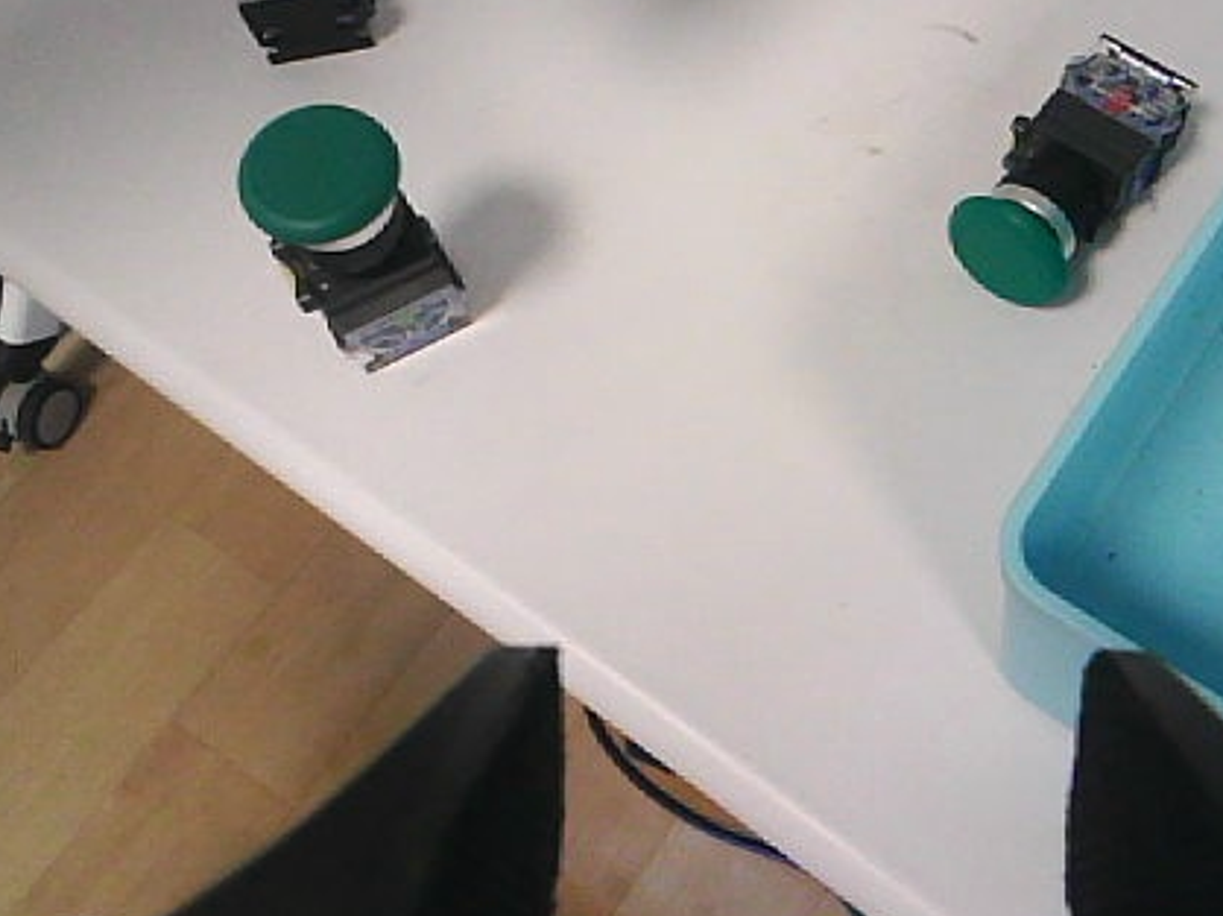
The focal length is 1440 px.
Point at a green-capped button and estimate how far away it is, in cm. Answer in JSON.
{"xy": [317, 177], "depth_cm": 34.1}
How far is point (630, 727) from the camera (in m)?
0.37
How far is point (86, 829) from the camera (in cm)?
109.7
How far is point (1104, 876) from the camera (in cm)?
10.6
